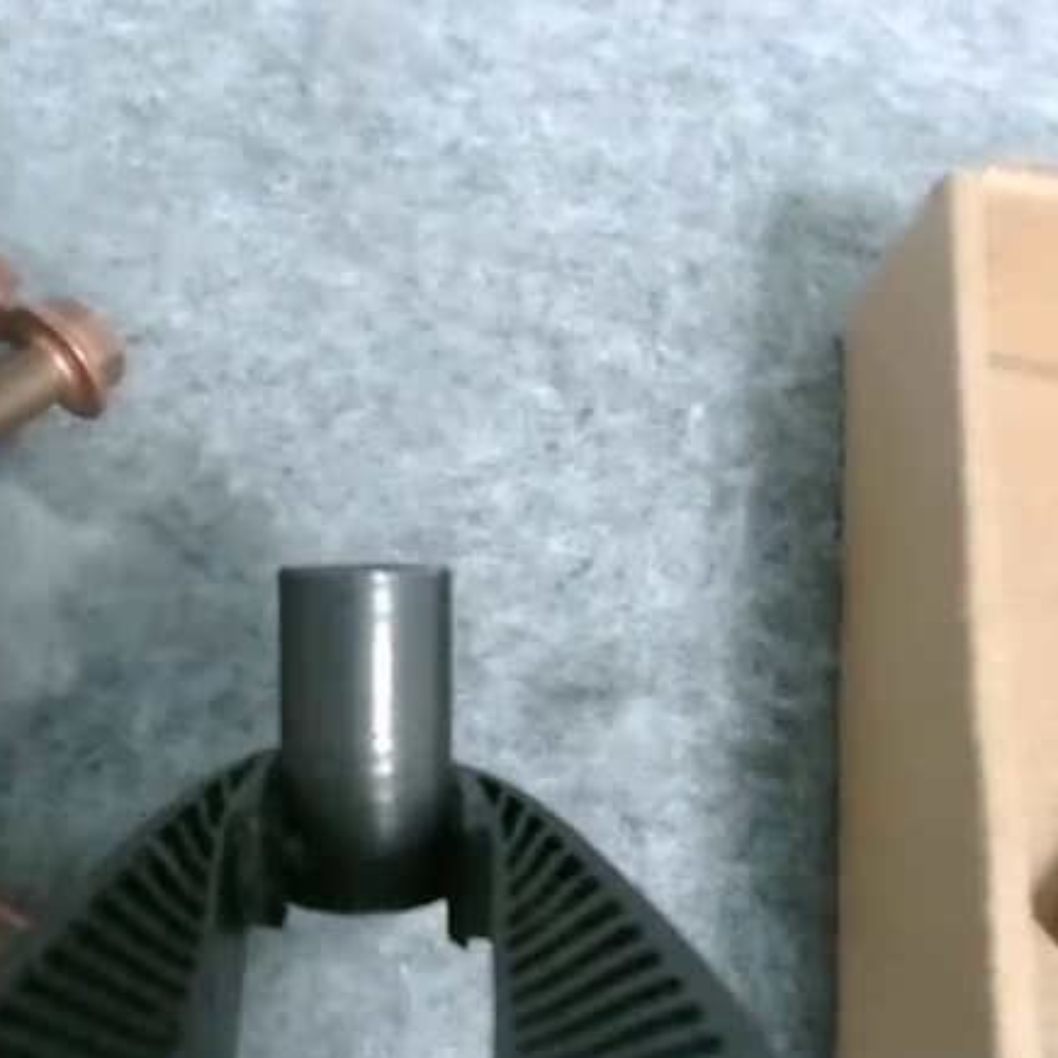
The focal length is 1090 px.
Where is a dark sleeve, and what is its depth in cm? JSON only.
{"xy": [363, 733], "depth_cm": 11.4}
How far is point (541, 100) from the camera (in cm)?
22.2
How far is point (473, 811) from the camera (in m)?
0.116
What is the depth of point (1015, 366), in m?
0.205
